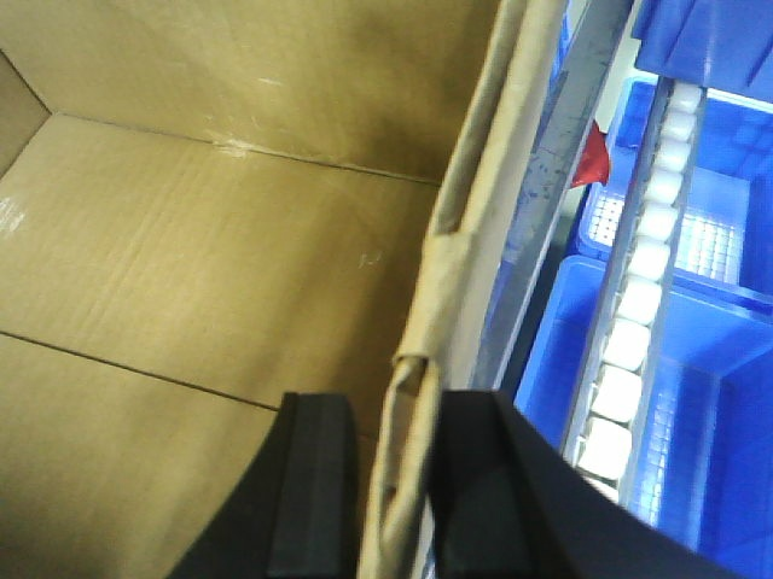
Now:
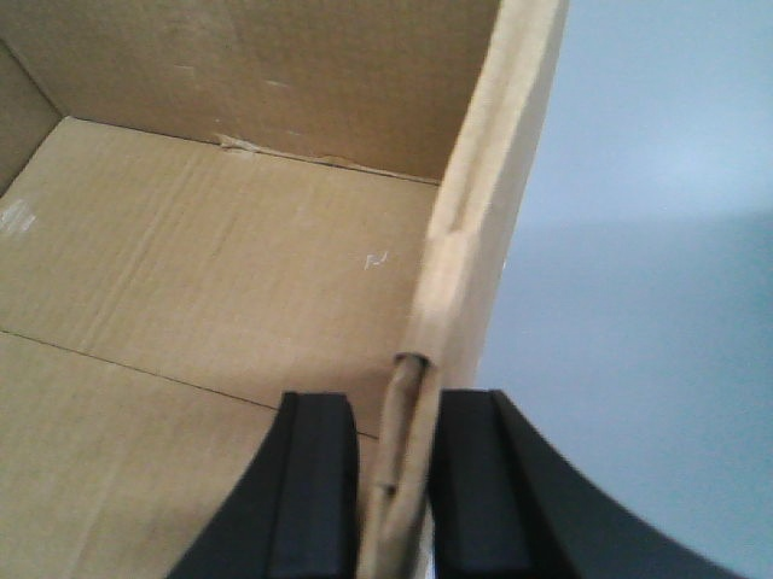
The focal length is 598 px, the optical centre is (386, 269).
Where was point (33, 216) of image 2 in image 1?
[22, 214]
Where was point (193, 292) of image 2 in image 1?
[187, 292]
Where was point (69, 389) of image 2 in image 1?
[61, 390]
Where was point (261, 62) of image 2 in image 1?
[255, 59]
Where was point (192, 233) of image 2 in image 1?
[185, 232]
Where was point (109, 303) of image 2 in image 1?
[101, 303]
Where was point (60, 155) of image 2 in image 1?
[50, 152]
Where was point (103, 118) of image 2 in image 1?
[93, 116]
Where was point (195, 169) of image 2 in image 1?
[187, 167]
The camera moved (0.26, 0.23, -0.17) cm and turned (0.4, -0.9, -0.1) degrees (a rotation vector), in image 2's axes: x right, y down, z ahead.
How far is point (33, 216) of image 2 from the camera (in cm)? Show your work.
Same point in image 1: (22, 214)
Lens distortion: small
Without the rotation = (22, 214) rotated by (-0.4, 0.9, 0.1) degrees = (35, 218)
Parallax in x = 35 - 33 = 2 px, too small to triangulate
Depth ~ 35.9 cm
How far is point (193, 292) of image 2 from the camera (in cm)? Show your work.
Same point in image 1: (187, 292)
Lens distortion: small
Without the rotation = (187, 292) rotated by (-0.4, 0.9, 0.1) degrees = (197, 296)
Parallax in x = 197 - 193 = 4 px, too small to triangulate
Depth ~ 32.1 cm
